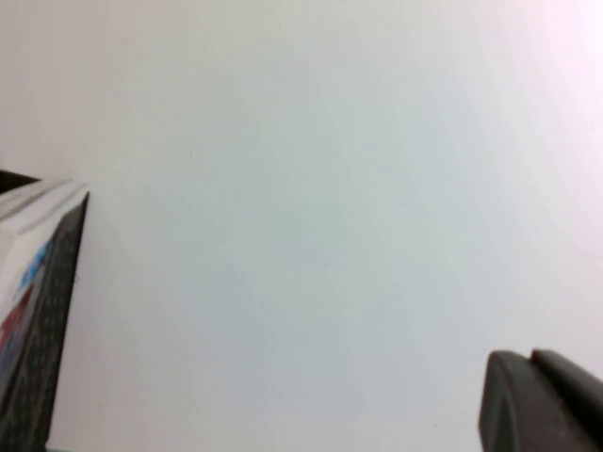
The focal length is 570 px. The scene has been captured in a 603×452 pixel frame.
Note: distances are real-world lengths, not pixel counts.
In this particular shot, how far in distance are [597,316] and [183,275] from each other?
383mm

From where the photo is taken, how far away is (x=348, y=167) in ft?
1.569

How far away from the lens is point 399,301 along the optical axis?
1.648 ft

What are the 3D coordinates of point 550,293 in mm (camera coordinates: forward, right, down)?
(523, 234, 55)

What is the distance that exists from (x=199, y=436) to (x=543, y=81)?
1.394ft

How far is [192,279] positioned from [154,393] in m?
0.103

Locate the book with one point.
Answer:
[21, 283]

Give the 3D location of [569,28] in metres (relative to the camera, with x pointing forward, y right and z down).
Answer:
(0.488, 0.234, -0.174)

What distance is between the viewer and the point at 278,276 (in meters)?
0.483

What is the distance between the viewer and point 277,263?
0.481 m

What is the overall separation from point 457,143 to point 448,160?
1.6 centimetres

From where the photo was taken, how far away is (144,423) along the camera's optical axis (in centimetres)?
48.6

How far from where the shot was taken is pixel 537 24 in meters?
0.484

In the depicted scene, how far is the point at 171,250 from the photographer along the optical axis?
468 mm

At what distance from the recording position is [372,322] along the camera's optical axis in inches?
19.75
